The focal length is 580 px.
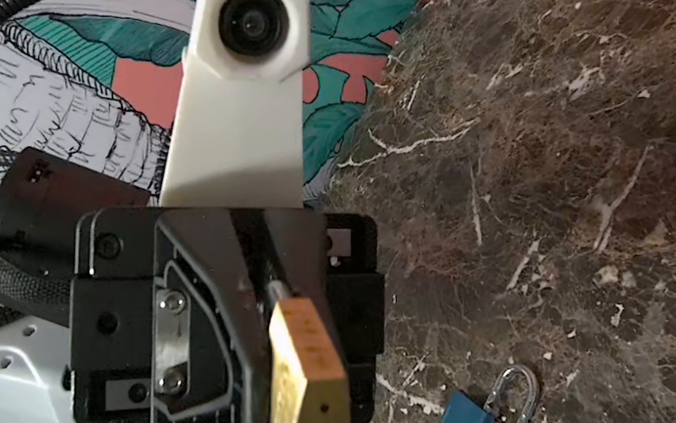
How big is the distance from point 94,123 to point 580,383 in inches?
24.82

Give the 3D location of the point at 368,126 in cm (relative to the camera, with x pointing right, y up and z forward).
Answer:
(4.0, 10.7, 77.2)

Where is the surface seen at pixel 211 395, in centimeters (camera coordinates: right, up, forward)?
(-3.4, -4.5, 15.7)

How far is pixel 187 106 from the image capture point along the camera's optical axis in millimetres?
184

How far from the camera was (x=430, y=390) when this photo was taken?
0.458 m

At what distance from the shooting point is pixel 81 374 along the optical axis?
18.3 centimetres

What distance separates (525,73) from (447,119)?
105mm

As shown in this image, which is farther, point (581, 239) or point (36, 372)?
point (581, 239)

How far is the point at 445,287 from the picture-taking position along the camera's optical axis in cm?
49.2

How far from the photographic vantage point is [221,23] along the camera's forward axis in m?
0.175

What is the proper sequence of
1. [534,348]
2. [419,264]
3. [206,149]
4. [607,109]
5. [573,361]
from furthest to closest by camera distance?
[419,264] > [607,109] > [534,348] > [573,361] > [206,149]

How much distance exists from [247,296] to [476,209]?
394 millimetres

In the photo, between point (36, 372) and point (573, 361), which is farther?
point (573, 361)

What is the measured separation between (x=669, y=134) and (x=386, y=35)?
1.846 feet

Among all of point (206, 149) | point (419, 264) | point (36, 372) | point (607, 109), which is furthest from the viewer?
point (419, 264)

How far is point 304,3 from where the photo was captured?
17.7 cm

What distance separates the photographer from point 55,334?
30.8 centimetres

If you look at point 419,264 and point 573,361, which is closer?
point 573,361

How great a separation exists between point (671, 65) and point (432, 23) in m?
0.392

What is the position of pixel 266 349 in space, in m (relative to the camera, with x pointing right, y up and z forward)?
(-0.015, -0.026, 0.120)

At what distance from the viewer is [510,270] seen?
435mm

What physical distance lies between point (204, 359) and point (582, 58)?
1.346 feet

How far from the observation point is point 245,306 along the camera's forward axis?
0.424 feet
